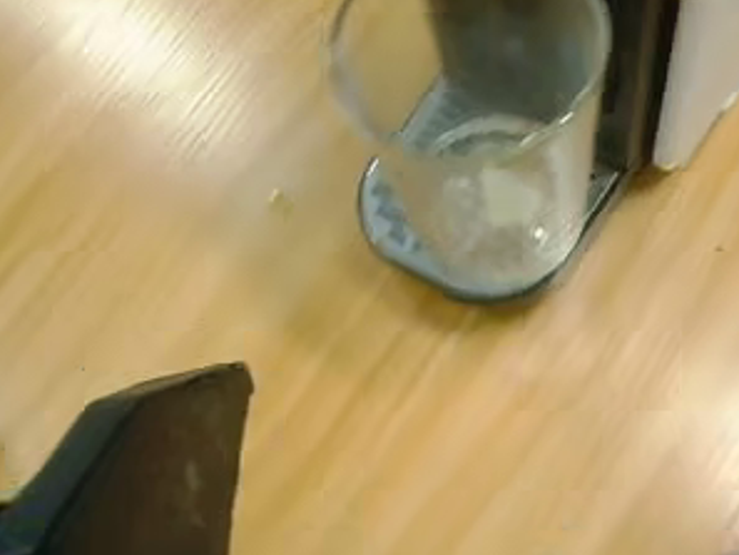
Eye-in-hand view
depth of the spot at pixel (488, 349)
roughly 28.3 centimeters
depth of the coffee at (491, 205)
roughly 21.7 centimeters
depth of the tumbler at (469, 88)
roughly 29.1 centimeters
